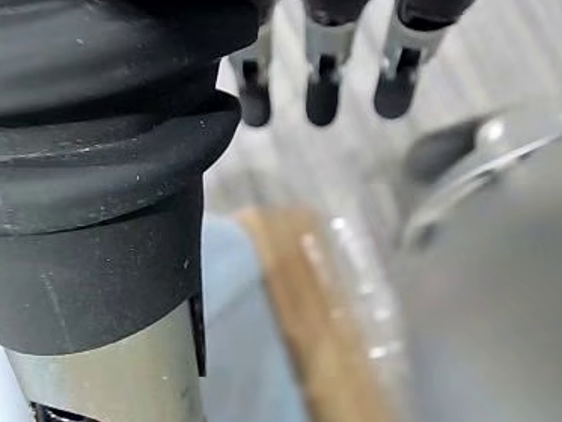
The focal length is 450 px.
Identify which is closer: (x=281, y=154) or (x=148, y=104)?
(x=148, y=104)

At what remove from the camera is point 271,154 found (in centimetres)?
61.0

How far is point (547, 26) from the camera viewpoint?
515 millimetres

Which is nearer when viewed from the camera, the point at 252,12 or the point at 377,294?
the point at 252,12

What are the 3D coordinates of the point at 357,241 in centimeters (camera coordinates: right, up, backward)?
(9.6, -3.8, -58.4)

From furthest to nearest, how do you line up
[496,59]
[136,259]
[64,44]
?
[496,59]
[136,259]
[64,44]

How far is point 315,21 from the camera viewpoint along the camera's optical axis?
0.14 m

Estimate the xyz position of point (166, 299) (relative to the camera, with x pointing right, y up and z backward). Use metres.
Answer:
(-0.020, -0.015, -0.080)

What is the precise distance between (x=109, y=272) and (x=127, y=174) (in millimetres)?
17

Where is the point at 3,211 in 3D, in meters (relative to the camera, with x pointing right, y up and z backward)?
(-0.037, 0.000, -0.058)

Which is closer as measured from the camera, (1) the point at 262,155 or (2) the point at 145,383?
(2) the point at 145,383

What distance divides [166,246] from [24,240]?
2.0 centimetres

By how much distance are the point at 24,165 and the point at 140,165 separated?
15 millimetres

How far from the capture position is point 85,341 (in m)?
0.07

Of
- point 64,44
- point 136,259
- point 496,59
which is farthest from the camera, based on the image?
point 496,59

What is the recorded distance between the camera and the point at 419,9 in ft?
0.38

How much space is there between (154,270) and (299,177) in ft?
1.75

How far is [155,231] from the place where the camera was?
7.0 cm

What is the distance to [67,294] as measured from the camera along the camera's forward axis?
6.9cm

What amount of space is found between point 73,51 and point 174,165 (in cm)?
2.0

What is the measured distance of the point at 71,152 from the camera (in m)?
0.06

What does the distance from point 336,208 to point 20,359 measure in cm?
52.6

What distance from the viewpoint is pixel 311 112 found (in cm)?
20.7
